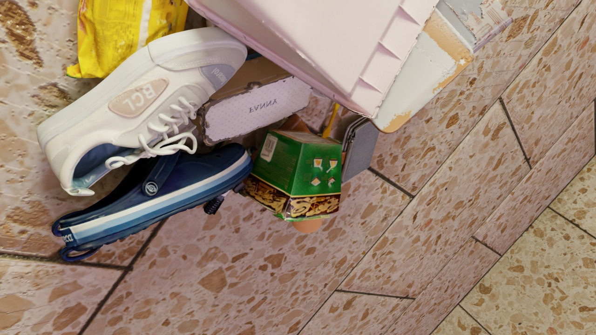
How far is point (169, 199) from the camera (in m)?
0.49
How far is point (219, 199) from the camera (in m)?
0.66
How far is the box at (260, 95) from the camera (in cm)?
55.9
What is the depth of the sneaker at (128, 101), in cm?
44.1
